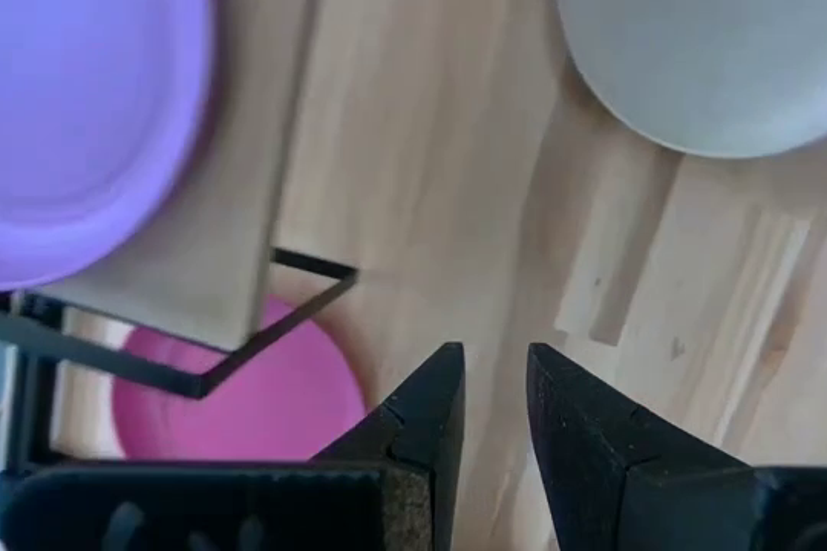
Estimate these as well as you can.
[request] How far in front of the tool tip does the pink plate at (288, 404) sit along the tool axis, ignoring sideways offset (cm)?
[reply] About 21.8 centimetres along the axis.
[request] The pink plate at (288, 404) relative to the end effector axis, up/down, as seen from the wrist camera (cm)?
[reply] A correction of 15.8 centimetres down.
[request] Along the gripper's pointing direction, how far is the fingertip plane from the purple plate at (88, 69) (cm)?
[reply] Around 11.3 centimetres to go.
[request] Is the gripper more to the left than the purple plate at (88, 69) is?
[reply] no
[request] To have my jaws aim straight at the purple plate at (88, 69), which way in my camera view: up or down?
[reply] That's a move up.
